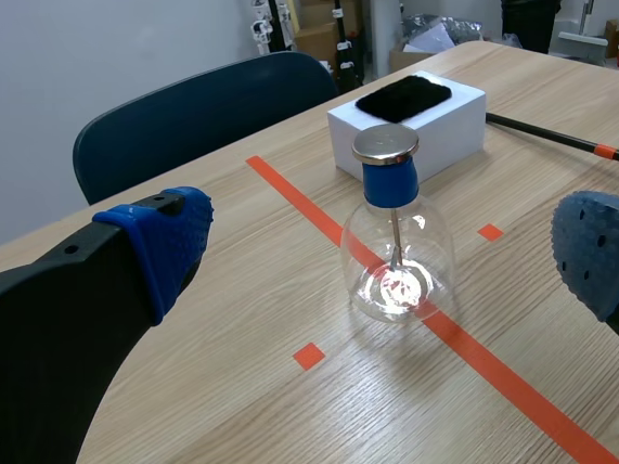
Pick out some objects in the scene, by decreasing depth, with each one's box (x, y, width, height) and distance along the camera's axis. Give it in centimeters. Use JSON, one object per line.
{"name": "cardboard box", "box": [295, 23, 44, 50], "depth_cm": 229.1}
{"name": "cardboard box", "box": [389, 43, 46, 30], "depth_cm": 221.6}
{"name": "dark blue chair", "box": [73, 52, 265, 152], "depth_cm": 63.0}
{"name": "white box", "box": [328, 70, 158, 112], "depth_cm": 49.2}
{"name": "clear glass bottle", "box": [341, 125, 113, 197], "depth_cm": 31.4}

